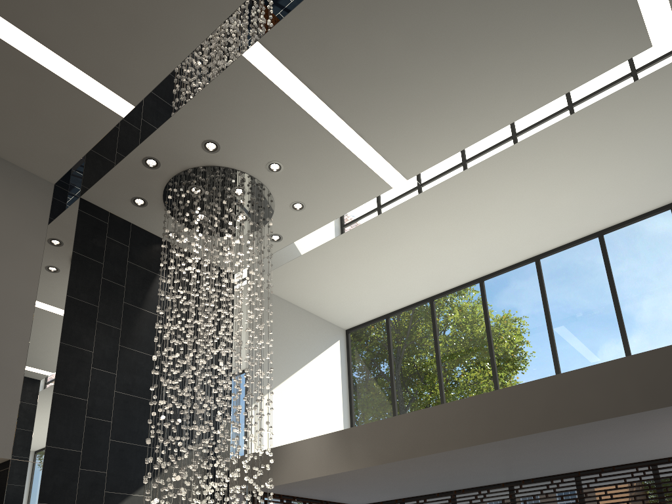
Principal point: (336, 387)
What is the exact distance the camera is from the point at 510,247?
790 cm

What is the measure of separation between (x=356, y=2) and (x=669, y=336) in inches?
200

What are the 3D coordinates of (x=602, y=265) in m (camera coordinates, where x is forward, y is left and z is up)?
(7.49, -3.52, 1.62)

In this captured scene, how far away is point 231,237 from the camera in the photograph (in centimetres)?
595

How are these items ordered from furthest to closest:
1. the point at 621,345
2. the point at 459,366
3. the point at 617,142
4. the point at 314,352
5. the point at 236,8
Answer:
the point at 314,352 > the point at 459,366 > the point at 621,345 > the point at 617,142 > the point at 236,8

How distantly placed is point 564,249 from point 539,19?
3.68m

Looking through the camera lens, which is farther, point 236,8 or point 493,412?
point 493,412

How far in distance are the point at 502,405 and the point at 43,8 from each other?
5115 millimetres

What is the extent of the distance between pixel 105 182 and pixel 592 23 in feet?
16.6

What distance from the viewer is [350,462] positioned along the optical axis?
6437 millimetres

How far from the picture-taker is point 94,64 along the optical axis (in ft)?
16.2

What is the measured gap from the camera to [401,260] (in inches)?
319

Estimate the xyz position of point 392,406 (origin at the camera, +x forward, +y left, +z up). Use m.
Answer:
(9.11, -0.91, -0.30)

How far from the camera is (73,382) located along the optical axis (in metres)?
5.94

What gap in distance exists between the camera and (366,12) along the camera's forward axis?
4.60m

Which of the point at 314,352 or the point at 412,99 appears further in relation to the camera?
the point at 314,352

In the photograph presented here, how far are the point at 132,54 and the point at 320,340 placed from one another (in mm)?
5297

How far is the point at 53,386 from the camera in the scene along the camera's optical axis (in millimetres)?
5770

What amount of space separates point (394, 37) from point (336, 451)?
13.7 feet

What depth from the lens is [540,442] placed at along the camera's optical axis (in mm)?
5484

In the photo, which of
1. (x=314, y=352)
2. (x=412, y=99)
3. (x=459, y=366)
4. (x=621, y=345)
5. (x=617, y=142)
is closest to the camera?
(x=412, y=99)

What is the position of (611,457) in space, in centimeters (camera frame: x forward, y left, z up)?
(626, -305, -76)

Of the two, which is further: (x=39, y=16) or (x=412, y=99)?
(x=412, y=99)
